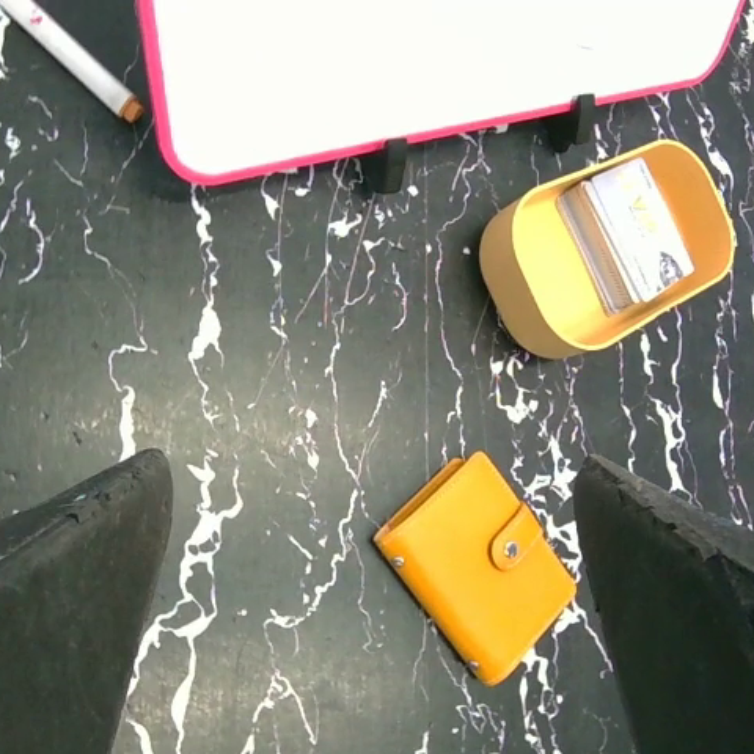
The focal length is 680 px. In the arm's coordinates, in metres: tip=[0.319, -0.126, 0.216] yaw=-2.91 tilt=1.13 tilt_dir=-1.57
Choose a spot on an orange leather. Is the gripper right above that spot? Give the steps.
Orange leather: pixel (461, 542)
Going straight down, the gripper lands at: (192, 495)
Offset right in the picture ≈ 0.140 m
Offset up in the picture ≈ -0.023 m
Picture right, in the arm's axes = (cos(yaw), sin(yaw)) = (cos(-2.91), sin(-2.91)) = (-0.973, -0.230)
Picture up, in the arm's axes = (-sin(yaw), cos(yaw)) = (0.230, -0.973)
Move = offset right × picture right + offset up × picture up = 0.140 × (-0.973, -0.230) + (-0.023) × (0.230, -0.973) = (-0.142, -0.010) m
New position = tip + move = (0.319, -0.126) + (-0.142, -0.010) = (0.177, -0.136) m
Length of the move = √((-0.142)² + (-0.010)²) = 0.142 m
Lined up (within 0.02 m)? 0.142 ≥ 0.02, so no
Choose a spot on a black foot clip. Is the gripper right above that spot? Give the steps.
Black foot clip: pixel (567, 126)
Going straight down, the gripper lands at: (192, 495)
Offset right in the picture ≈ 0.221 m
Offset up in the picture ≈ 0.243 m
Picture right, in the arm's axes = (cos(yaw), sin(yaw)) = (cos(-2.91), sin(-2.91)) = (-0.973, -0.230)
Picture up, in the arm's axes = (-sin(yaw), cos(yaw)) = (0.230, -0.973)
Move = offset right × picture right + offset up × picture up = 0.221 × (-0.973, -0.230) + 0.243 × (0.230, -0.973) = (-0.159, -0.287) m
New position = tip + move = (0.319, -0.126) + (-0.159, -0.287) = (0.160, -0.413) m
Length of the move = √((-0.159)² + (-0.287)²) = 0.328 m
Lined up (within 0.02 m)? 0.328 ≥ 0.02, so no
